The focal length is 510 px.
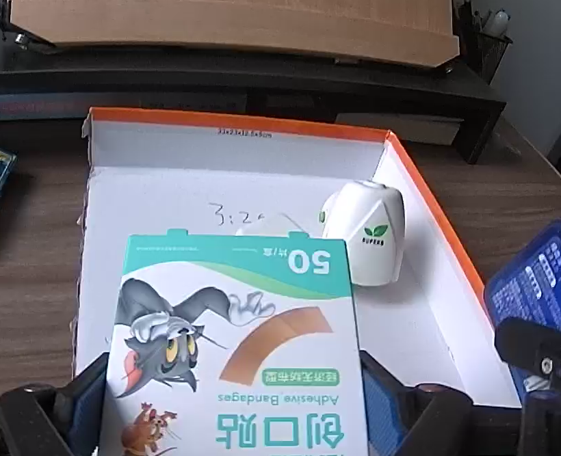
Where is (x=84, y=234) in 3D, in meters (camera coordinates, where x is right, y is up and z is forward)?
(-0.122, -0.004, 0.304)

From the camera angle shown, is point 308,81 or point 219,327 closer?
point 219,327

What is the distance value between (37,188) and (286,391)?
274mm

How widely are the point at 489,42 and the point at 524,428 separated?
1.919ft

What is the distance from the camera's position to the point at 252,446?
0.114 m

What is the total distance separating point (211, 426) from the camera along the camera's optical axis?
0.116 meters

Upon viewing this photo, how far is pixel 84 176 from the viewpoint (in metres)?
0.346

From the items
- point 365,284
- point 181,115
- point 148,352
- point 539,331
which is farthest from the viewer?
point 181,115

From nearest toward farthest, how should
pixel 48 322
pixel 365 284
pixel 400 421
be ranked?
pixel 400 421
pixel 48 322
pixel 365 284

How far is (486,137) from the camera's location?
1.550ft

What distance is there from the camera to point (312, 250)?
0.496ft

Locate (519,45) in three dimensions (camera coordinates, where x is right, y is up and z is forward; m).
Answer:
(0.371, 0.279, 0.688)

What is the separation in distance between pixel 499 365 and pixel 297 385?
181 mm

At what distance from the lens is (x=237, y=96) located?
0.371m

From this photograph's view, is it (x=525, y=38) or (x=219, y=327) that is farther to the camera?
(x=525, y=38)

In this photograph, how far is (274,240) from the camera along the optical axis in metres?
0.152

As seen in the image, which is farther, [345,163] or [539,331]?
[345,163]

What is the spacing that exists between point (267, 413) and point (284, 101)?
304 mm

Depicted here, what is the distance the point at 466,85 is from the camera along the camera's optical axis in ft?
1.460

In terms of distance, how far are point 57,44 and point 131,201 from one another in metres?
0.124

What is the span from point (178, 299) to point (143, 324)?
0.039 feet

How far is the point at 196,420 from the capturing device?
0.381 feet

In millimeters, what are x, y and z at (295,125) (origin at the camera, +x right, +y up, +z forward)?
(12, 75, 370)
